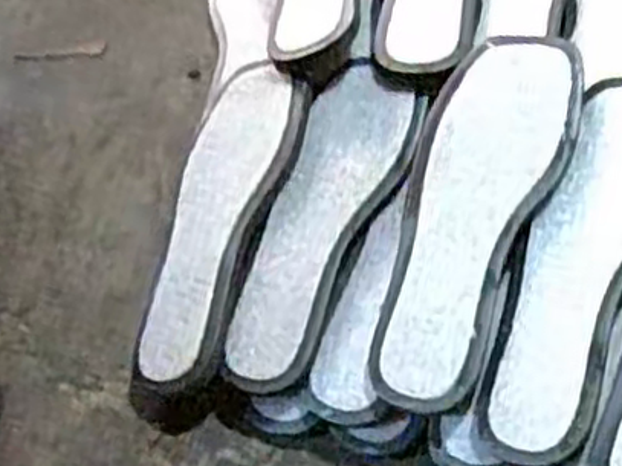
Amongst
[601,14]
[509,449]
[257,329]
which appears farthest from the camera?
[601,14]

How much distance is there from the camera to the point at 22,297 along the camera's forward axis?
0.69 meters

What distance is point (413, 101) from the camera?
25.03 inches

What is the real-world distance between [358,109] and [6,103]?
0.30m

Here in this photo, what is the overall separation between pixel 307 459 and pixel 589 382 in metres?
0.17

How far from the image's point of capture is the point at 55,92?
783 mm

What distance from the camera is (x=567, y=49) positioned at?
0.62m

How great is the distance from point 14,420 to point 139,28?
0.33 m

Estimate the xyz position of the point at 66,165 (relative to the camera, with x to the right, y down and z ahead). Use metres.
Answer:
(-0.178, -0.049, 0.747)

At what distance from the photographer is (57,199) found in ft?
2.40

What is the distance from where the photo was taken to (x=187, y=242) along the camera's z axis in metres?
0.64

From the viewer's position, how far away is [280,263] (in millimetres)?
616

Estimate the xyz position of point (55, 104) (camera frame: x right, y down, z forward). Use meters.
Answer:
(-0.193, -0.097, 0.775)

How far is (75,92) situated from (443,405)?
0.39m

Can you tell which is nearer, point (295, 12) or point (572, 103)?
point (572, 103)

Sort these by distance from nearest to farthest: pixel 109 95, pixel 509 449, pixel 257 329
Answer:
pixel 509 449 < pixel 257 329 < pixel 109 95

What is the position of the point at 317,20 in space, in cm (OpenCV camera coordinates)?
(0.4, -14.2, 67.2)

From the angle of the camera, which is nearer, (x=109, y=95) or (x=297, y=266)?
(x=297, y=266)

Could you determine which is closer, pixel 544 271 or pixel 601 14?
pixel 544 271

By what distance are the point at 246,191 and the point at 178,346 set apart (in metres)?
0.11

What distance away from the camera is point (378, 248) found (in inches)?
24.15

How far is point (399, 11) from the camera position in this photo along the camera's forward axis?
0.68m

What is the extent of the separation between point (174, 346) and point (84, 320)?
9.7 cm
